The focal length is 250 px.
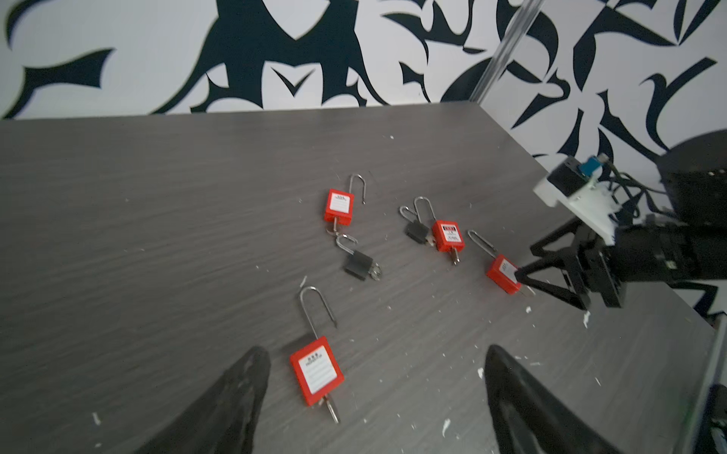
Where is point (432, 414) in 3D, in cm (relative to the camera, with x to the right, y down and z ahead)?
(6.4, 19.9, 27.3)

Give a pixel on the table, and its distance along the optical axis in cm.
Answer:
(157, 235), 29.8 cm

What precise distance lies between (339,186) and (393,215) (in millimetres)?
102

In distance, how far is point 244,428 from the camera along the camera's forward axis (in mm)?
81

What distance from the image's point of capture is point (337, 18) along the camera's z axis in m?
0.46

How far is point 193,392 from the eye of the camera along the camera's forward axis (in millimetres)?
228

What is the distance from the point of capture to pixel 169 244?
0.971 ft

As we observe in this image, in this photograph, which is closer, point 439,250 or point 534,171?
point 439,250

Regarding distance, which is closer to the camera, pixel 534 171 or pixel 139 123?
pixel 139 123

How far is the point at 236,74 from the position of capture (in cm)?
43.8

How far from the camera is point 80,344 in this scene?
0.23 metres

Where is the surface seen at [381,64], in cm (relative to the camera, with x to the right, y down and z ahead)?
(1.8, -32.0, 57.4)

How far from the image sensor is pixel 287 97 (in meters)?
0.51

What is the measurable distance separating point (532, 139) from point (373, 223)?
24.28 inches

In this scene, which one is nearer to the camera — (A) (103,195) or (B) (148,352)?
(B) (148,352)

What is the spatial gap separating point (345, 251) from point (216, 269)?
6.20 inches

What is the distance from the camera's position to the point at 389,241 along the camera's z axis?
38.9cm

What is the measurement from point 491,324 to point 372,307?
0.17 m
